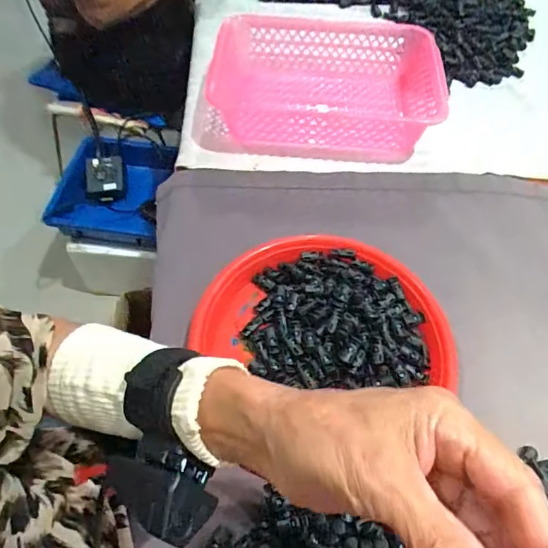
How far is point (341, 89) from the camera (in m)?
0.617
